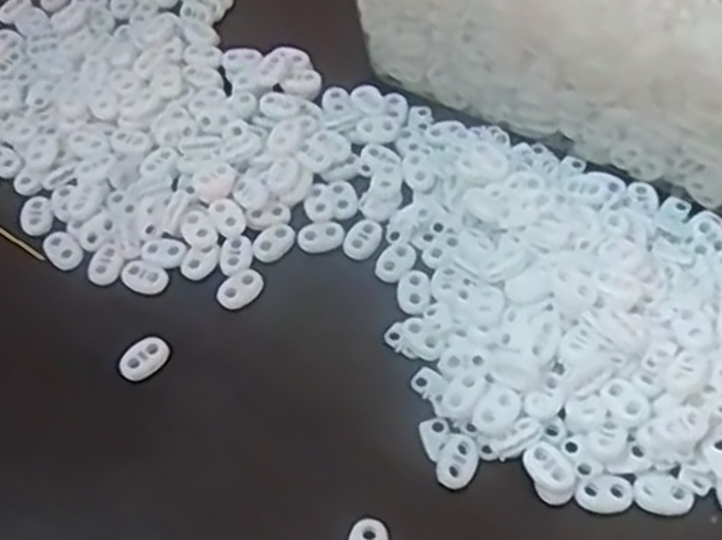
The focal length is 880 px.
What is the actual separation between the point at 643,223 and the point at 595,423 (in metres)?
0.108

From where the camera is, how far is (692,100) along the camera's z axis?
379 mm

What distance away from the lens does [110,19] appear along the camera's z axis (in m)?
0.521

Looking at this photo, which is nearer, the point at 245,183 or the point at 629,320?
the point at 629,320

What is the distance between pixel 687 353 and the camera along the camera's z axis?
14.27 inches

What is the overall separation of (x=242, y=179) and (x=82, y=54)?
0.138 metres

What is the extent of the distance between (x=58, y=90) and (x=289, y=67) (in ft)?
0.418

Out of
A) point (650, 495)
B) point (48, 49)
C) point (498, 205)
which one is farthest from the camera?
point (48, 49)

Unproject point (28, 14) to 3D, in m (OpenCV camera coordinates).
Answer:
(-0.202, -0.155, 0.533)

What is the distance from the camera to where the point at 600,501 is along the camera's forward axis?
35.0 centimetres

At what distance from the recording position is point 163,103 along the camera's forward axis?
1.533 ft

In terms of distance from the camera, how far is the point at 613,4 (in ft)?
1.346

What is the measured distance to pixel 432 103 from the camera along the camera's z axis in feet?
1.564

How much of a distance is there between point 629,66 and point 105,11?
0.312 m

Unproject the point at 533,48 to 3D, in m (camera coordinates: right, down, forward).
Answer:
(0.079, -0.101, 0.407)

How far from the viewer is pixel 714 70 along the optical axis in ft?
1.197

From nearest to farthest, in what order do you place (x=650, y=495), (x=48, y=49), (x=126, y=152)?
1. (x=650, y=495)
2. (x=126, y=152)
3. (x=48, y=49)

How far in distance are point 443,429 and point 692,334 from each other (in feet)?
0.361

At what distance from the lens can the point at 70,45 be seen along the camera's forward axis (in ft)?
1.654

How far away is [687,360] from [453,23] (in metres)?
0.188

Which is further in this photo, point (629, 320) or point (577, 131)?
point (577, 131)

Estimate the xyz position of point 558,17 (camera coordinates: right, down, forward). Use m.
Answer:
(0.085, -0.109, 0.385)

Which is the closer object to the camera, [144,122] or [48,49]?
[144,122]
